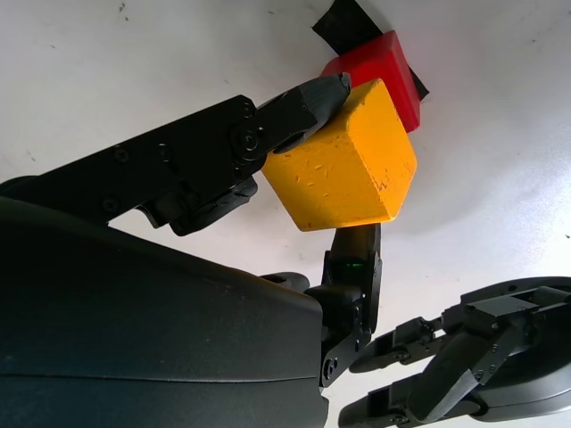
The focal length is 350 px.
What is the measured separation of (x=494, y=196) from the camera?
10.60 inches

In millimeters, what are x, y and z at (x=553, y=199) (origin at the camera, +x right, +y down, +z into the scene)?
(193, -11, 257)

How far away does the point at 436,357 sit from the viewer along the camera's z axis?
19.1 cm

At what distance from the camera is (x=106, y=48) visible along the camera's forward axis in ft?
0.890

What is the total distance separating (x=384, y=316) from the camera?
0.400 meters

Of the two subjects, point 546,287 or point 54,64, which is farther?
point 54,64

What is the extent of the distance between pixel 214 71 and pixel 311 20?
0.083 m

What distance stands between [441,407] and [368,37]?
214 mm

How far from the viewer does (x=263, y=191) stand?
1.075ft

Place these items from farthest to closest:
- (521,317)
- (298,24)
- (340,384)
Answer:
(340,384) > (298,24) > (521,317)

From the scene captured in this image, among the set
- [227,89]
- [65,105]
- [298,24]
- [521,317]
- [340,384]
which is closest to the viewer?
[521,317]

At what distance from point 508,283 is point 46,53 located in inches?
15.83

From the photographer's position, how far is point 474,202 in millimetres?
278

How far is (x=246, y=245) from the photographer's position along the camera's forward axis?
15.10 inches

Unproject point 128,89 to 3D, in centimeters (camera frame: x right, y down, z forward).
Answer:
(-13.7, -10.4, 29.0)

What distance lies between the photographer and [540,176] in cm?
24.9

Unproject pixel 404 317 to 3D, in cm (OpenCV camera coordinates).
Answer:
(12.5, 11.6, 39.3)

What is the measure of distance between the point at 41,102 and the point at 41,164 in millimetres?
87

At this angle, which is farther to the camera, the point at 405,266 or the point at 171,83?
the point at 405,266

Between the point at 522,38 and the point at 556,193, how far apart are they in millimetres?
119

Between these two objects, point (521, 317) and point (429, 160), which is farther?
point (429, 160)

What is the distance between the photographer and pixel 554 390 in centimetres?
18.8

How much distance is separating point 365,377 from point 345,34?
0.448 m
